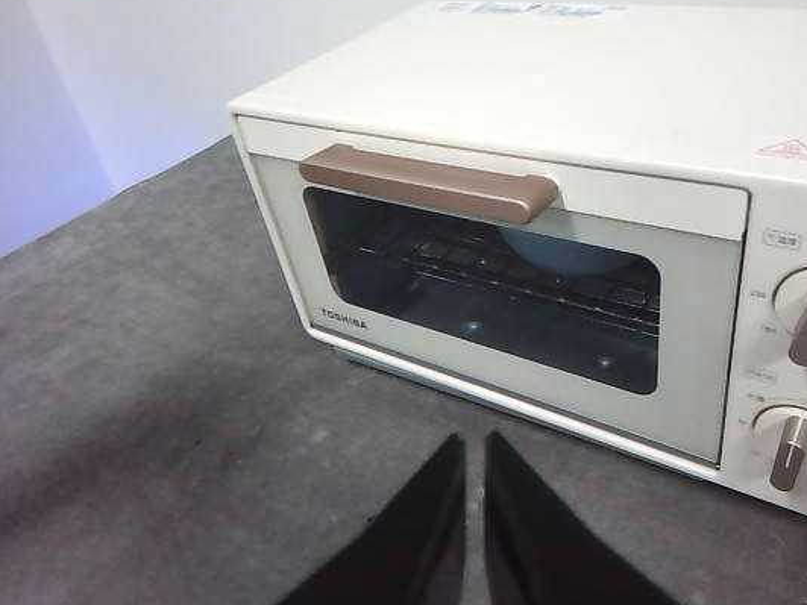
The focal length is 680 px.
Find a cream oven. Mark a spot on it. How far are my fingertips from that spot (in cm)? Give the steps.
Where the fingertips would meet: at (477, 454), depth ~ 12.3 cm
Cream oven: at (646, 231), depth ~ 29.2 cm
Ahead = object depth - fingertip depth = 29.2 - 12.3 = 16.9 cm
Right of the fingertips ~ 7.4 cm
Down from the fingertips ~ -5.5 cm
Straight-line distance = sqrt(ahead**2 + right**2 + down**2) = sqrt(16.9**2 + 7.4**2 + (-5.5)**2) = 19.3 cm
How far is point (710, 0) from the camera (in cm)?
61.2
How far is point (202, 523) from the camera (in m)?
0.41
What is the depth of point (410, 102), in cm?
36.3
